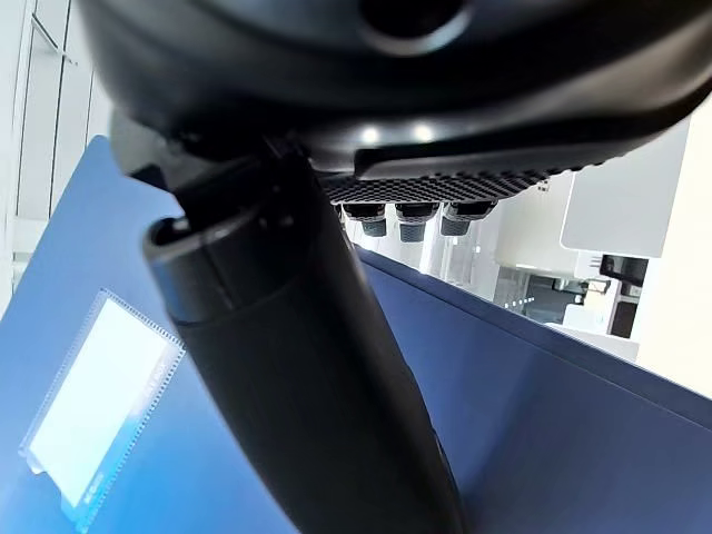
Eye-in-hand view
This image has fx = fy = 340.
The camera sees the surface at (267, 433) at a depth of 2.4 in.
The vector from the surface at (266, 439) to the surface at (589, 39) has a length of 3.0 in.
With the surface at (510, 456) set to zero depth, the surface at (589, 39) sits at -3.2 in.
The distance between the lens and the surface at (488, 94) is 1.8 in.
